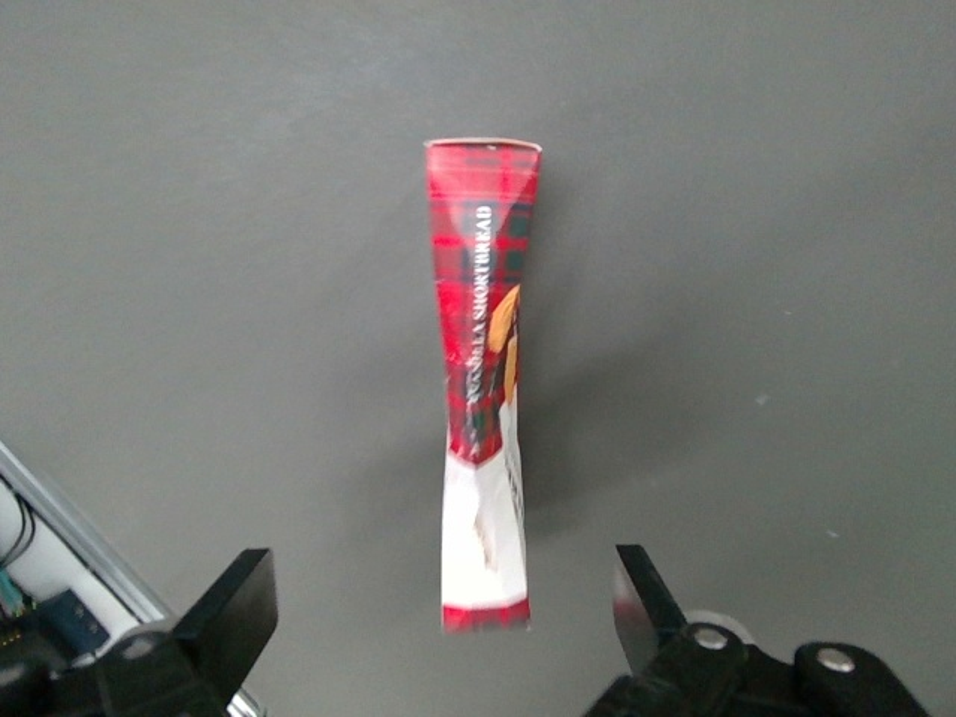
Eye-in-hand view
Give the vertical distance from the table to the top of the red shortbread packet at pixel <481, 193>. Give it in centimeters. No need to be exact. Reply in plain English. The top of the red shortbread packet at pixel <481, 193> is 11 cm above the table.
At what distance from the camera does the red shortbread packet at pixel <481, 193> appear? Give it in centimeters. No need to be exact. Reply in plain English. The red shortbread packet at pixel <481, 193> has a depth from the camera of 21 cm.
